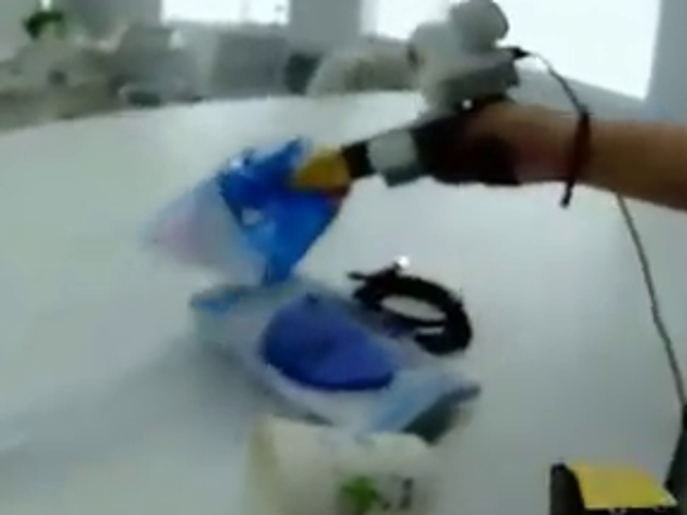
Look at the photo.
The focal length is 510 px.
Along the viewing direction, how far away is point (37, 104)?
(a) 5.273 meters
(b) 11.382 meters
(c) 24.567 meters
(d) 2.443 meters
d
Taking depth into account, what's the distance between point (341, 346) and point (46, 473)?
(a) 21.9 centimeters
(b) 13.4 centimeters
a
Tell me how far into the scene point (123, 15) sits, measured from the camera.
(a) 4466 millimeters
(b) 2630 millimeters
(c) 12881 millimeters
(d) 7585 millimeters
a
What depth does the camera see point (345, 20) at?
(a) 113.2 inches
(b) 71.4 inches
a
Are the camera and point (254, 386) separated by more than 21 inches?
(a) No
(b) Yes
a
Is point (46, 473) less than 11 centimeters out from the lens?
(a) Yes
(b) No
b
